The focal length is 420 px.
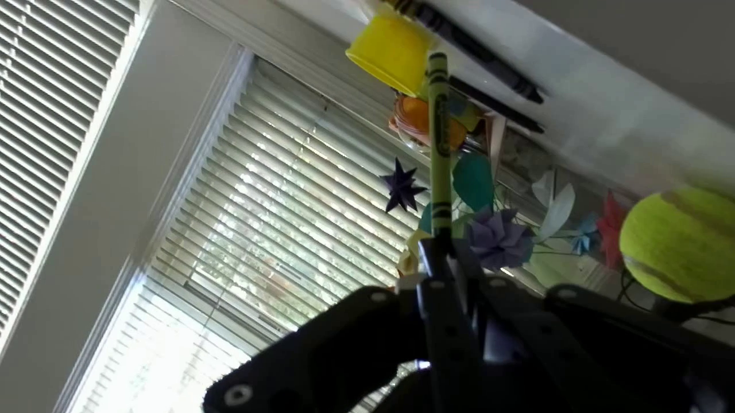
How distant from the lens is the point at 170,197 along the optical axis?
66.2 cm

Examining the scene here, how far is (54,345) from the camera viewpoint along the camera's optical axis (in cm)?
72.4

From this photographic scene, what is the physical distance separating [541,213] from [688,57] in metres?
0.404

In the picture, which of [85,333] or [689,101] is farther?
[85,333]

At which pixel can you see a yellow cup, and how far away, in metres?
(390, 55), 0.277 metres

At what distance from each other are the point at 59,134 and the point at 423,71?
659mm

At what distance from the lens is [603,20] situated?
0.148 metres

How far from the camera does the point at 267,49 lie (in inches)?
23.75

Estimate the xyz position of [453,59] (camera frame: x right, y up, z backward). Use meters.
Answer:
(0.057, 0.103, -0.289)

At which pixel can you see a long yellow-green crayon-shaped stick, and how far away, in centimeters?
(440, 143), 17.5 centimeters

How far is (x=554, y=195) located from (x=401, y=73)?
29.1cm

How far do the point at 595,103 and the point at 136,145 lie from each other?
2.128 feet

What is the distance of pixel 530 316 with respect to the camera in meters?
0.104

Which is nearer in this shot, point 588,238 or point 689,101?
point 689,101

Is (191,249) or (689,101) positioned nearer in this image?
(689,101)

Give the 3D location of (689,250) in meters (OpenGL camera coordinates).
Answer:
(0.163, -0.021, -0.215)

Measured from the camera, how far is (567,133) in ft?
1.037

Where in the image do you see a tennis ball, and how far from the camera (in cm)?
(680, 243), 21.8 cm

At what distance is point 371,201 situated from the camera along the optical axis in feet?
2.134

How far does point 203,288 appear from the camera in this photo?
2.353 ft
